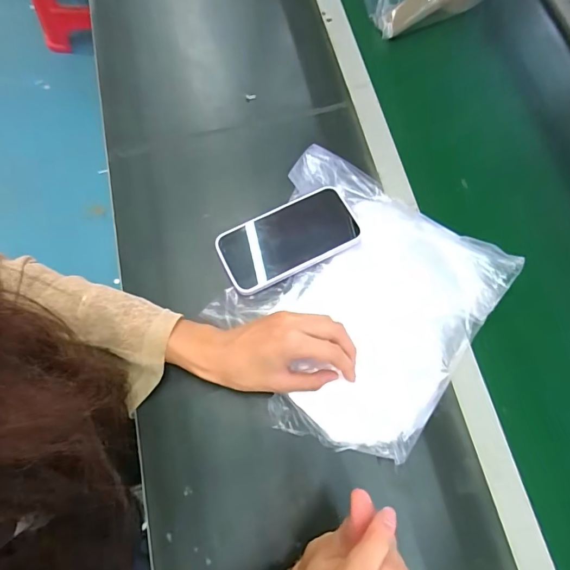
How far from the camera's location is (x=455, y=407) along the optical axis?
0.409 metres

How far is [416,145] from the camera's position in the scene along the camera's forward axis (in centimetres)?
59.6

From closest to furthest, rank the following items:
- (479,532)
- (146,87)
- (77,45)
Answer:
(479,532) < (146,87) < (77,45)

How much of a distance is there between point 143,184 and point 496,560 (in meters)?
0.530

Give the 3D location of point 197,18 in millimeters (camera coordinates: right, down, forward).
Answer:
(-114, -347, 553)

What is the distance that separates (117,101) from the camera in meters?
0.527

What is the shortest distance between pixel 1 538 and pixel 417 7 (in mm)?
687

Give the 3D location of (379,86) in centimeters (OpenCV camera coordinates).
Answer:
(13.0, -27.5, 58.9)

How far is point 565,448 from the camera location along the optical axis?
478mm

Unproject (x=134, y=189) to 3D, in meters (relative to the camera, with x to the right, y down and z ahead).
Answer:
(-0.184, -0.117, 0.520)

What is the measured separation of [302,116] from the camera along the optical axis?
1.749ft

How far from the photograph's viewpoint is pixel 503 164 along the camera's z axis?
0.568 meters

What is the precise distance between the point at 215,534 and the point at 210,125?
445 mm

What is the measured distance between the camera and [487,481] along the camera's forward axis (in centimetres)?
39.0

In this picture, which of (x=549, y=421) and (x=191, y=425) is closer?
(x=191, y=425)

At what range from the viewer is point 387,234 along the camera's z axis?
0.453 metres

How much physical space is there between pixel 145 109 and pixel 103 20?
13.6 cm

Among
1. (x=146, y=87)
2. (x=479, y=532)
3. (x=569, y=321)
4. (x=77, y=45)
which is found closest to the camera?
(x=479, y=532)

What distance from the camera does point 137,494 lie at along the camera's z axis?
1.392 feet

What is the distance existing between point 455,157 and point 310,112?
0.211 m

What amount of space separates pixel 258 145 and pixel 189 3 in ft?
0.719

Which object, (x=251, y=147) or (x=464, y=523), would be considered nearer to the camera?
(x=464, y=523)

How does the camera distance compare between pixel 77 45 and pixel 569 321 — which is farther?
pixel 77 45
